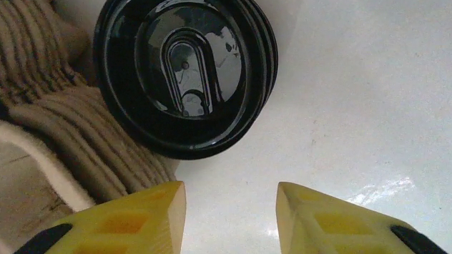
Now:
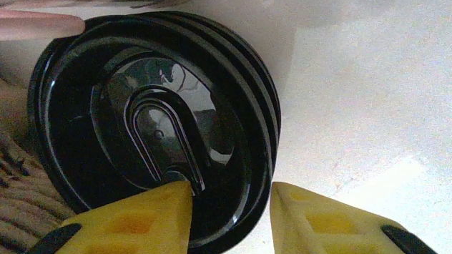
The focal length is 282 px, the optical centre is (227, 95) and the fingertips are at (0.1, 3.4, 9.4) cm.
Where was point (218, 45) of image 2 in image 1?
[249, 9]
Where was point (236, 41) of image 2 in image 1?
[259, 10]
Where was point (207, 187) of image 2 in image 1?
[213, 111]
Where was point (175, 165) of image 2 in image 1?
[193, 90]
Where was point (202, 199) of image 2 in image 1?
[203, 119]
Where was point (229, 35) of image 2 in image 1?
[255, 4]
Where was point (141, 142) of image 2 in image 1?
[170, 67]
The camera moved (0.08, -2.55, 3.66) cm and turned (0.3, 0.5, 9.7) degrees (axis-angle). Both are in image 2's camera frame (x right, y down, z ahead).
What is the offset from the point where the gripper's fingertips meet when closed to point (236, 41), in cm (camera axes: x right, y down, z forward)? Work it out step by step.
Match in image 1: (259, 10)
Lens distortion: small
Corrected for the turn = (259, 10) rotated by (-0.3, -0.5, -9.7) degrees = (242, 8)
Disparity in y = 8 − 41 = -33 px
Pixels from centre = 8 − 95 = -87 px
Depth = (focal length × move down − pixels from centre × move ahead) / disparity = (282 × (-2.55) − (-87) × 3.66) / (-33) = (-719.1 − (-318.42)) / (-33) = -400.68 / (-33) = 12.1 cm
Right of the camera = (x − centre x) × depth / focal length = (236 − 227) × 12.1 / 282 = 0.4 cm
Down from the camera = (y − centre y) × depth / focal length = (41 − 95) × 12.1 / 282 = -2.3 cm
From the fingertips = (right, down, depth) − fingertips = (0.4, -2.3, 12.1) − (0.1, 3.4, 9.4) = (0.3, -5.7, 2.7) cm
Would the fingertips close on that exact spot? no
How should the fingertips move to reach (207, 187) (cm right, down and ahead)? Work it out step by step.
Match in image 1: (213, 111)
Lens distortion: small
Corrected for the turn = (213, 111) rotated by (-0.3, -0.5, -9.7) degrees = (214, 115)
Disparity in y = 115 − 187 = -72 px
Pixels from centre = 115 − 95 = 20 px
Depth = (focal length × move down − pixels from centre × move ahead) / disparity = (282 × (-2.55) − 20 × 3.66) / (-72) = (-719.1 − 73.2) / (-72) = -792.3 / (-72) = 11.0 cm
Right of the camera = (x − centre x) × depth / focal length = (207 − 227) × 11.0 / 282 = -0.8 cm
Down from the camera = (y − centre y) × depth / focal length = (187 − 95) × 11.0 / 282 = 3.6 cm
From the fingertips = (right, down, depth) − fingertips = (-0.8, 3.6, 11.0) − (0.1, 3.4, 9.4) = (-0.9, 0.2, 1.6) cm
Would the fingertips close on that exact spot? maybe
